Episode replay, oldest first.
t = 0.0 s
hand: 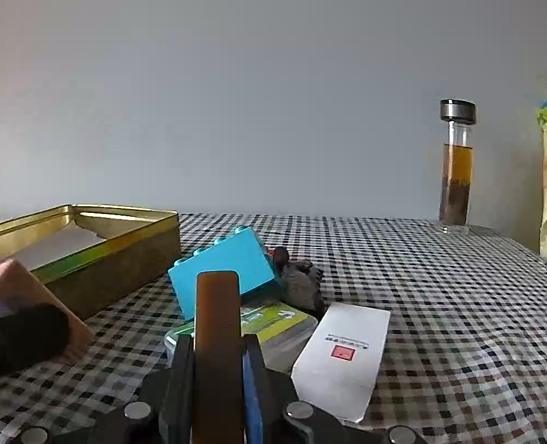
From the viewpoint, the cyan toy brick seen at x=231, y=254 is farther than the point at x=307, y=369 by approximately 63 millimeters.
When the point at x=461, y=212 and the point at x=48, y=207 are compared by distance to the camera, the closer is the point at x=461, y=212.
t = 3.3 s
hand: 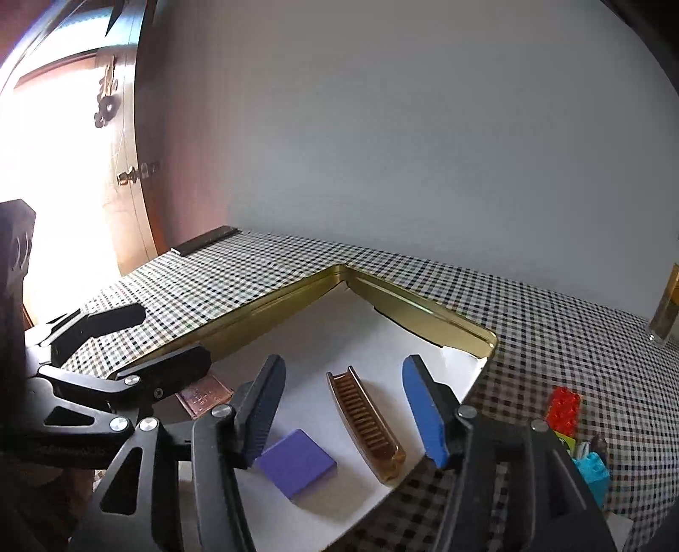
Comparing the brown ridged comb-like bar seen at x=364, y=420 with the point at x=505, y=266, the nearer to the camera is the brown ridged comb-like bar seen at x=364, y=420.
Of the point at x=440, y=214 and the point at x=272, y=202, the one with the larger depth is the point at x=272, y=202.
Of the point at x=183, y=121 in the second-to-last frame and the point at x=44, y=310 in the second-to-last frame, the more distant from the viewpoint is the point at x=183, y=121 in the second-to-last frame.
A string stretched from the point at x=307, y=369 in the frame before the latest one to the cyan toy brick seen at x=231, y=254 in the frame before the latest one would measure 90 millimeters.
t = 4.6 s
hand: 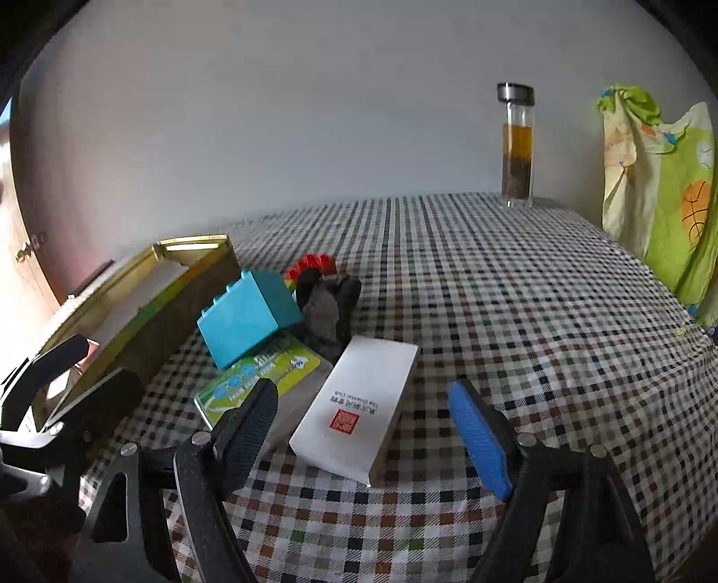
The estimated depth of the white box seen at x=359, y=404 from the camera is 125 millimeters.
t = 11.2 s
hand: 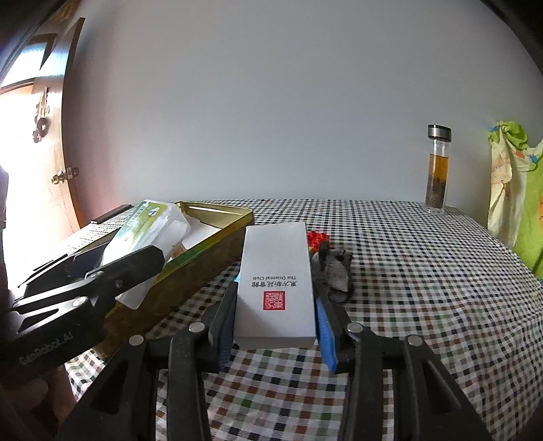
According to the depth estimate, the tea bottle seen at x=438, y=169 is 360 millimeters from the camera.
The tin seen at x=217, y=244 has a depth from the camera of 245 millimeters.
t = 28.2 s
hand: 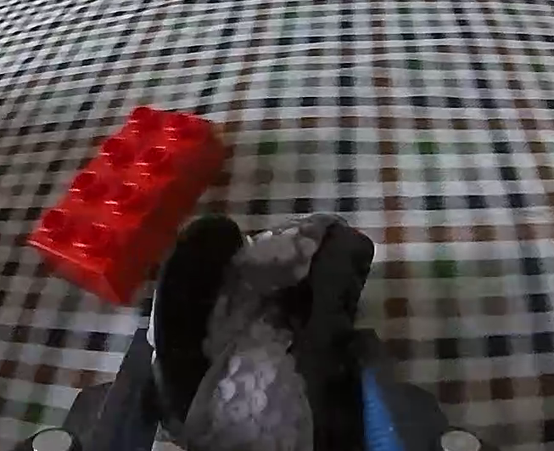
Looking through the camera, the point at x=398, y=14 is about 227 millimeters away.
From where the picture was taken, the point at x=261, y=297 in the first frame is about 211 millimeters away.
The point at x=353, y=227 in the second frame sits 485 millimeters from the camera.
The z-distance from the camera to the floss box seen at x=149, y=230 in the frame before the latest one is 118 millimeters.
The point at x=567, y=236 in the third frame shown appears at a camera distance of 297 millimeters.
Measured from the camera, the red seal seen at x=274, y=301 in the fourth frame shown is 102 millimeters away.
